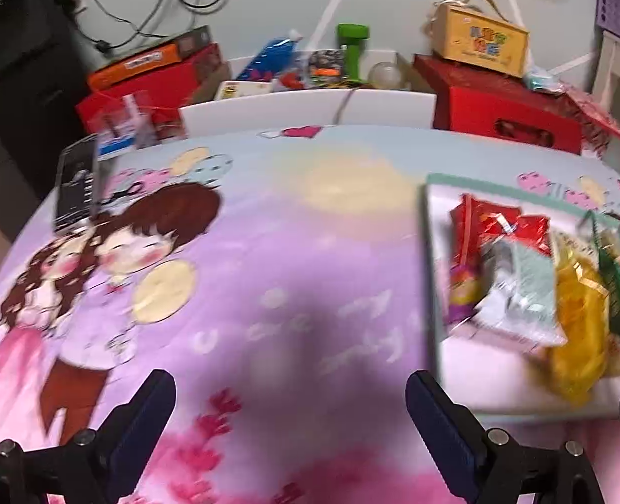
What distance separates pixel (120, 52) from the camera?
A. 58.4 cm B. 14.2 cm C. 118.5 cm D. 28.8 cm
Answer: A. 58.4 cm
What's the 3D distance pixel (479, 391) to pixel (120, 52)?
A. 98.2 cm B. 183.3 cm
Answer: A. 98.2 cm
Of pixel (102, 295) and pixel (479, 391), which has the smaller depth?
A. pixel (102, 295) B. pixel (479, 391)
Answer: B. pixel (479, 391)
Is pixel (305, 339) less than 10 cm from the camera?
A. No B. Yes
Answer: A. No
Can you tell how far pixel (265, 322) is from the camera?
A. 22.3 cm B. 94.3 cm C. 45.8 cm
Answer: A. 22.3 cm
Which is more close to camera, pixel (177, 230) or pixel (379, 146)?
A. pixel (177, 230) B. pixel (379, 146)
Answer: A. pixel (177, 230)
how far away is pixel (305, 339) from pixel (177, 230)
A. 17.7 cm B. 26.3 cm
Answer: A. 17.7 cm
